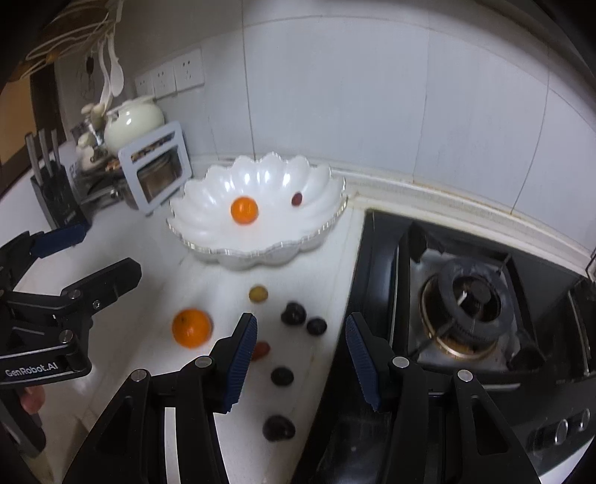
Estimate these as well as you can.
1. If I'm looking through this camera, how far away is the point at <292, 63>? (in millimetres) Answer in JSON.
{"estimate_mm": 304}
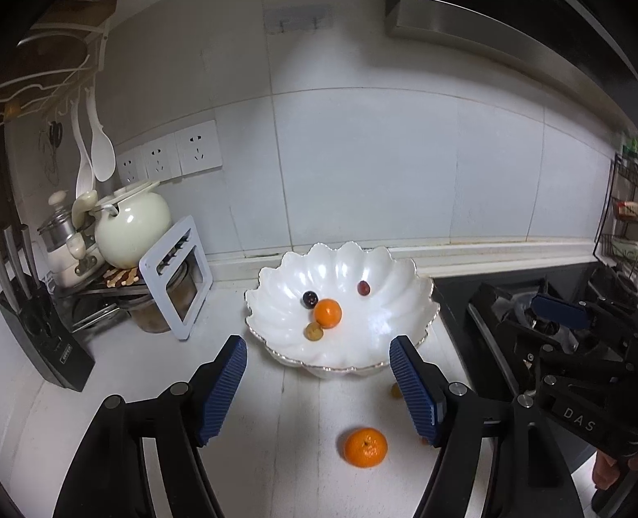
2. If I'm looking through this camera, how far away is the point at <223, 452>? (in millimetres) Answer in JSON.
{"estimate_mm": 218}
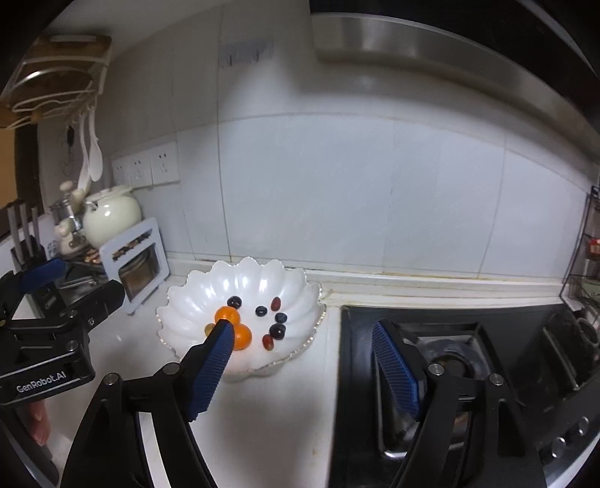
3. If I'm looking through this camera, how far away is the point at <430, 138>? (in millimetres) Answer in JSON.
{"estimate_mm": 331}
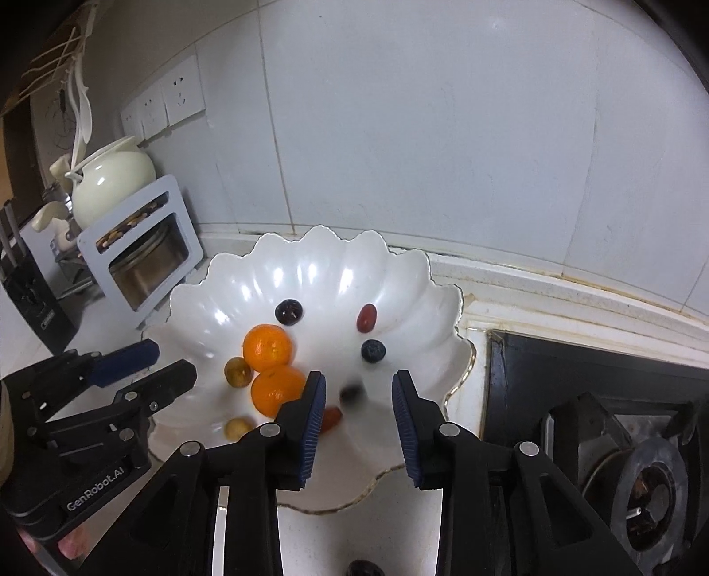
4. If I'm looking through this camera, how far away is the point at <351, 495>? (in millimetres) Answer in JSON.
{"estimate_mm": 114}
